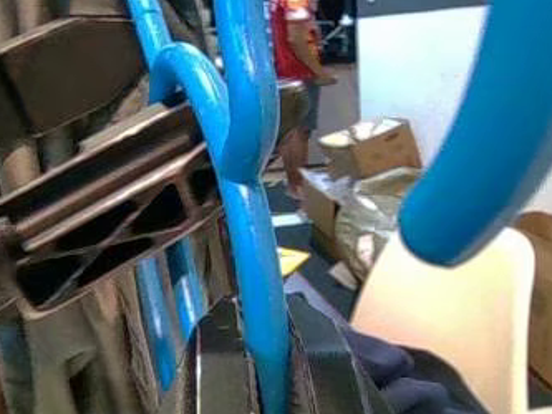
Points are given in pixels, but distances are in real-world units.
* **the spot at pixel (88, 249) to the spot at pixel (503, 315) dist:** 0.72 meters
* **the spot at pixel (257, 55) distance from the spot at pixel (120, 202):** 0.04 meters
* **the spot at pixel (367, 406) z distance from camera:** 0.08 meters
* **camera range to the spot at pixel (164, 154):** 0.12 meters
* **more distant: the spot at pixel (257, 55) or the spot at pixel (88, 249):** the spot at pixel (88, 249)
* **further back: the spot at pixel (120, 202) or the spot at pixel (503, 315):** the spot at pixel (503, 315)
* **the spot at pixel (236, 406) z distance from camera:** 0.08 meters
* **Euclidean the spot at pixel (164, 154)–the spot at pixel (236, 406):** 0.05 meters
